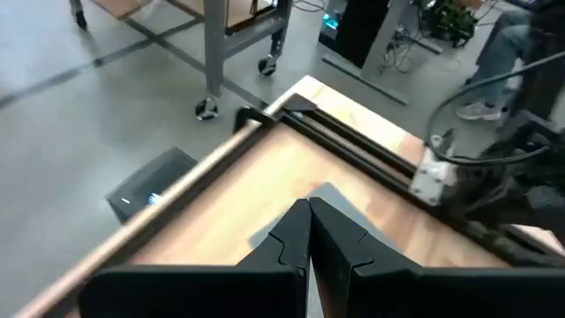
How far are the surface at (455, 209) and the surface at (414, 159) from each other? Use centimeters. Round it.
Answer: 13 cm.
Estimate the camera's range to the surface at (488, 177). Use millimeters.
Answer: 426 mm.
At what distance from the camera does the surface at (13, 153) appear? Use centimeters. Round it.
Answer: 131 cm.
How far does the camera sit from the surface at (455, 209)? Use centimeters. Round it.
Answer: 50 cm.
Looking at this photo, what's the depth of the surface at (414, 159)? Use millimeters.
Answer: 583 mm.
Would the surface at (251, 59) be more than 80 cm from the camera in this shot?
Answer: Yes.
